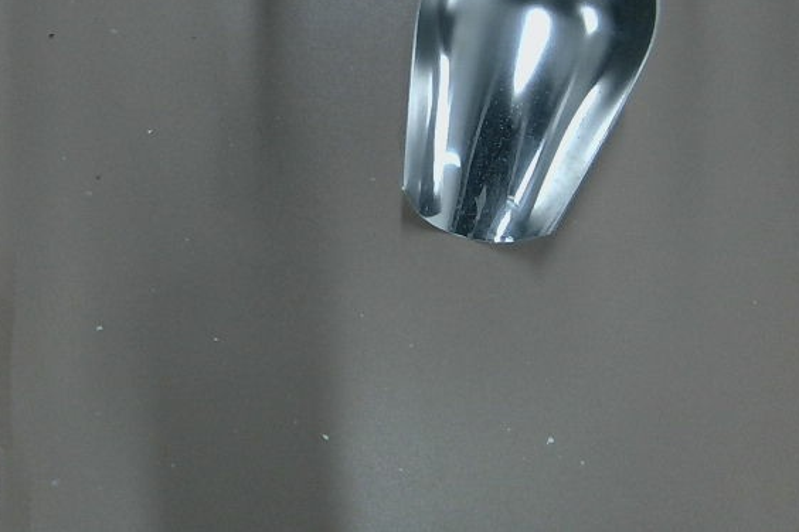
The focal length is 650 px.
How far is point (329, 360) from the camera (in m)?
0.308
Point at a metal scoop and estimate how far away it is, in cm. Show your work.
Position in the image: (530, 67)
Opposite edges: (413, 46), (634, 83)
Span in pixels = √((634 − 413)² + (83 − 46)²) = 224 px
Actual span ≈ 9.4 cm
Depth = focal length × actual span ÷ span in pixels = 650 × 9.4 ÷ 224 = 27.3 cm
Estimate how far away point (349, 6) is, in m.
0.315
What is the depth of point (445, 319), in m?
0.307
